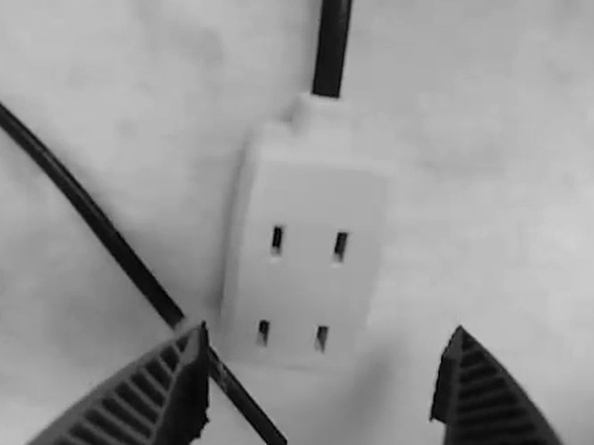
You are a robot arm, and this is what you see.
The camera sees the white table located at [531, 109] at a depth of 13.2 cm.
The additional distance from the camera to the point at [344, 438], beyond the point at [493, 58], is 4.4 cm.
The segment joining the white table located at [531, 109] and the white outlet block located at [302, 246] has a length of 5.4 cm.
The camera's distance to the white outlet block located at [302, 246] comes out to 13.3 cm.
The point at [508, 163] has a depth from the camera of 13.7 cm.
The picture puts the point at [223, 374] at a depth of 15.5 cm.
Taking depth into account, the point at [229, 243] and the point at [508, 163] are 6.3 cm apart.
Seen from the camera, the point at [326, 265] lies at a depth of 13.6 cm.
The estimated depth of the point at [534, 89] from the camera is 13.0 cm.
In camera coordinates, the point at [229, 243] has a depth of 13.8 cm.
